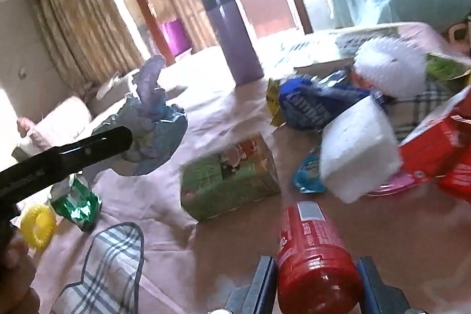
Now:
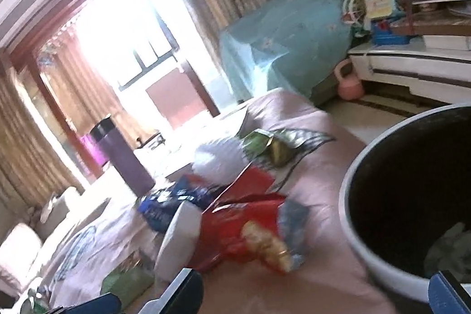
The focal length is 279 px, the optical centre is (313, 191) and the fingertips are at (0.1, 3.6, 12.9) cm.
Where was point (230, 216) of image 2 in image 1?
out of view
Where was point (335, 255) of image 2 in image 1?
out of view
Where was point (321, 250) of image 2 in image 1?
out of view
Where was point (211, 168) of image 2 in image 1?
[387, 73]
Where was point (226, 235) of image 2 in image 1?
[469, 162]
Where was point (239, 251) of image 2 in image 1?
[469, 188]
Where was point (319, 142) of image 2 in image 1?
out of view
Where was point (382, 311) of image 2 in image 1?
out of view
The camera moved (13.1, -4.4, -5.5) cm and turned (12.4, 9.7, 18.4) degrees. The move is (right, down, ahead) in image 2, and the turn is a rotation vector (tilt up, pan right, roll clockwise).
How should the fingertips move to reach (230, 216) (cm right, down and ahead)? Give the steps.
In image 1: out of view, so can't triangulate
Depth ≈ 19.7 cm
Right of the camera ≈ -6.1 cm
Down from the camera ≈ 1.8 cm
From the fingertips = (right, down, depth) − fingertips = (-6.1, 1.8, 19.7) − (0.1, 3.6, 12.9) = (-6.2, -1.8, 6.8) cm
Between the fingers? no
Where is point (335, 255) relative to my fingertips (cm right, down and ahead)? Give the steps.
In image 1: out of view, so can't triangulate
Depth ≈ 19.7 cm
Right of the camera = (x − centre x) × depth / focal length = (335 − 313) × 19.7 / 279 = 1.6 cm
Down from the camera = (y − centre y) × depth / focal length = (255 − 191) × 19.7 / 279 = 4.5 cm
From the fingertips = (right, down, depth) − fingertips = (1.6, 4.5, 19.7) − (0.1, 3.6, 12.9) = (1.5, 0.9, 6.8) cm
Between the fingers? no
